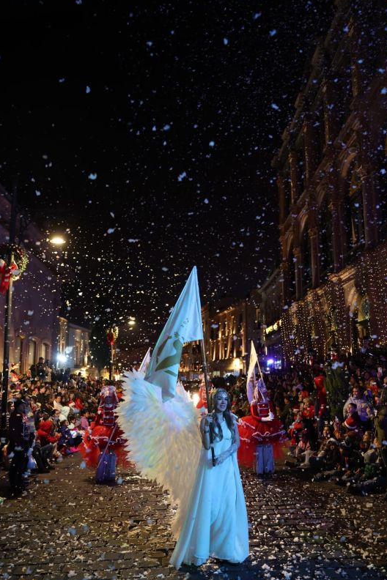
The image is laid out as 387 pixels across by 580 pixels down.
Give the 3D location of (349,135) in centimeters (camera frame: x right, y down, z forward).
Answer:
(885, -874, 2595)

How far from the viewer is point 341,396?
526 inches

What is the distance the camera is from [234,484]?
5.51 metres

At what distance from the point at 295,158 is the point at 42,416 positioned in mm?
32795

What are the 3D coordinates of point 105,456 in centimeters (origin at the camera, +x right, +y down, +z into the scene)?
(-201, 384, 1006)

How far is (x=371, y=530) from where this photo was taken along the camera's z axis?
642cm

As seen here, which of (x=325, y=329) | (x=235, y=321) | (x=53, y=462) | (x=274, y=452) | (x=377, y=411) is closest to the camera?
(x=377, y=411)

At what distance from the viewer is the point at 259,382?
1116 cm

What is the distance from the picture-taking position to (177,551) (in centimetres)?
518

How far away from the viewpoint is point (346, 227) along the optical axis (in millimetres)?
27988

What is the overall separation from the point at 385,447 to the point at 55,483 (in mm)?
7207

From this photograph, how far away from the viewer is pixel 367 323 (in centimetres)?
2365

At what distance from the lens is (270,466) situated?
10.4m

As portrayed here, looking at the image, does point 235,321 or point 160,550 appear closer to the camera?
point 160,550

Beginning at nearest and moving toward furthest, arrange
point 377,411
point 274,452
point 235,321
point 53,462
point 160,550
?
point 160,550 → point 377,411 → point 274,452 → point 53,462 → point 235,321

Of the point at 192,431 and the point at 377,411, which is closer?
the point at 192,431

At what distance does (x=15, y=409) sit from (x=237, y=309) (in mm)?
67653

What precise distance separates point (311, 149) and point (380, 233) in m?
15.0

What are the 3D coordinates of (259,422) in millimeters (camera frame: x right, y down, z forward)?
(1578, 3170, 10499)

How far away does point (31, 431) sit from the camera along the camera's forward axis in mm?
10169

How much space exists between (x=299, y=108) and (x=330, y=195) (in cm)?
1171

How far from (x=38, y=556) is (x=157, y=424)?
7.39 ft

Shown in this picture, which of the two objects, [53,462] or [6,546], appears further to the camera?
[53,462]
